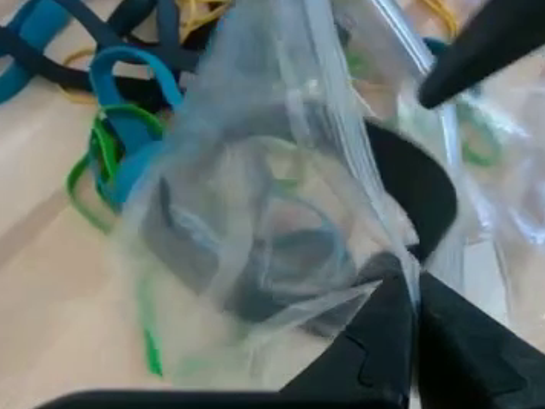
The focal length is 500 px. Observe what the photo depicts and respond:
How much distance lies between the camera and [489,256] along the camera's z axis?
25.3cm

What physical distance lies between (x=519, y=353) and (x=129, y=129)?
232 mm

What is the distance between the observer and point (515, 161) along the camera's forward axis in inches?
11.24

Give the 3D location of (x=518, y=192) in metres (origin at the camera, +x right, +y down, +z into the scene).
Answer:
(0.146, -0.007, 0.276)

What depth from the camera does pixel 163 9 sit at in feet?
0.971

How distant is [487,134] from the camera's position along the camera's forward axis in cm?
29.4

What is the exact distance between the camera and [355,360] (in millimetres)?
65

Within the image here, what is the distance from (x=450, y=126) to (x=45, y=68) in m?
0.232

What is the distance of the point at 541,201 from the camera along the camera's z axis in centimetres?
27.3

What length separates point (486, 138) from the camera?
29.3 centimetres

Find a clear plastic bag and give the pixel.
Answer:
(270, 193)

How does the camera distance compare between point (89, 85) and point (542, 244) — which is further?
point (89, 85)

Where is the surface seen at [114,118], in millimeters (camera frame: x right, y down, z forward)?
(-78, -43, 263)

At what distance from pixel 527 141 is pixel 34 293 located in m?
0.284

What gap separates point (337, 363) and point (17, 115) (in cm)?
27.4

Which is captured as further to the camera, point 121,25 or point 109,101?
point 121,25

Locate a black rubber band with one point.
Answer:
[270,262]

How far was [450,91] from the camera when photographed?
5.11 inches
